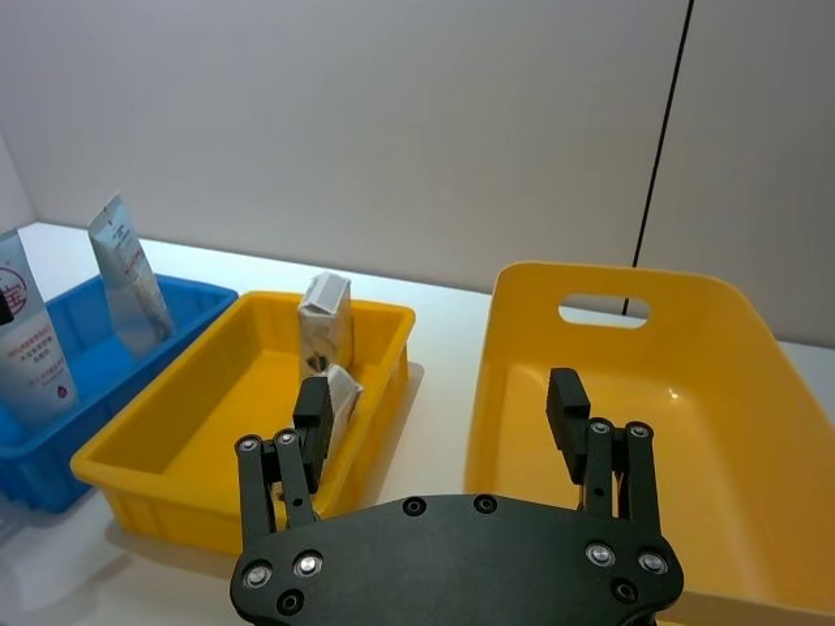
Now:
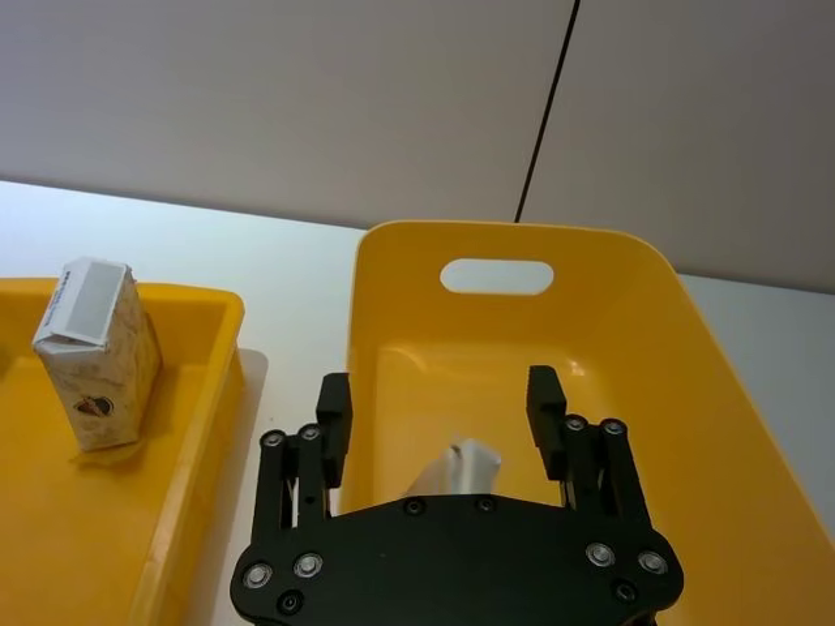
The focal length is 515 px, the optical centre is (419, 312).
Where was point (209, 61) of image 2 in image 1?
[405, 173]
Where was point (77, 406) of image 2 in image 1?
[308, 360]
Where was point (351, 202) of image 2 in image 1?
[494, 274]
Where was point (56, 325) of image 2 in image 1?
[311, 299]
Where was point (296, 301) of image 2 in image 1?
[448, 336]
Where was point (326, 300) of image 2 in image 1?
[470, 337]
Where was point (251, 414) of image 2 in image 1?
[407, 404]
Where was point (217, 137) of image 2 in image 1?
[402, 224]
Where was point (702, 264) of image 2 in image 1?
[816, 336]
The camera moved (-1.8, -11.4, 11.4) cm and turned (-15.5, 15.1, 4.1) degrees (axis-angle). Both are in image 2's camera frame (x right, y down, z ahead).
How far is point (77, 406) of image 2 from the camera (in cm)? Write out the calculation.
Match in image 1: (308, 360)
Lens distortion: small
Without the rotation = (308, 360) rotated by (15.5, -15.1, -4.1) degrees = (150, 231)
Parallax in y = 231 − 406 = -175 px
Pixels from centre = 231 − 312 = -81 px
Depth = (focal length × move down − pixels from centre × move ahead) / parallax = (515 × (-11.4) − (-81) × 11.4) / (-175) = (-5871 − (-923.4)) / (-175) = -4947.6 / (-175) = 28.3 cm
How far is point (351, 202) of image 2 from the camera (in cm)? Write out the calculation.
Match in image 1: (494, 274)
Lens distortion: small
Without the rotation = (494, 274) rotated by (15.5, -15.1, -4.1) degrees = (349, 126)
Parallax in y = 126 − 202 = -76 px
Pixels from centre = 126 − 312 = -186 px
Depth = (focal length × move down − pixels from centre × move ahead) / parallax = (515 × (-11.4) − (-186) × 11.4) / (-76) = (-5871 − (-2120.4)) / (-76) = -3750.6 / (-76) = 49.4 cm
